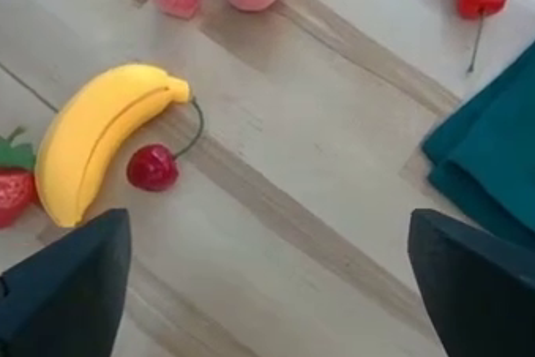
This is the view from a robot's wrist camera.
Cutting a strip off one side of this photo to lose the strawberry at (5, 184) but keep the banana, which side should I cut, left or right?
left
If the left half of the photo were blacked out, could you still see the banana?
no
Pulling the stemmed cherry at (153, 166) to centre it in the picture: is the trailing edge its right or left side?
left
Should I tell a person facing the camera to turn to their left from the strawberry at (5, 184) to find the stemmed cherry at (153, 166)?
yes
